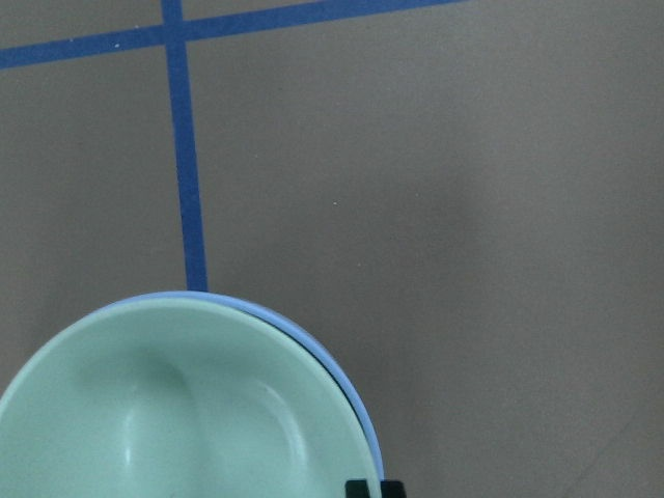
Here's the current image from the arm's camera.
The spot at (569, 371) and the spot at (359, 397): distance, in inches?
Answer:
3.7
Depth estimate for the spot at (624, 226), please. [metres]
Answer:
0.213
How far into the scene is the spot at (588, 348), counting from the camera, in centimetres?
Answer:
21.3
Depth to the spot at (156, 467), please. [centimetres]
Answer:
19.8
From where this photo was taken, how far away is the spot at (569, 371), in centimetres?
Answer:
21.3
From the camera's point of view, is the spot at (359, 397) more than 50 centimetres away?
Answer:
No.
